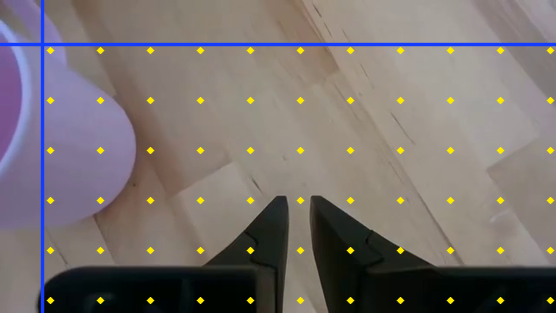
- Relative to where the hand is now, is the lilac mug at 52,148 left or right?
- That's left.
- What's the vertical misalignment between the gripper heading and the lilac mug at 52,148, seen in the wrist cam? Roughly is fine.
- Nudge it 1 inch up.
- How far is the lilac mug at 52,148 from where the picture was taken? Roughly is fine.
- Depth: 4 inches.
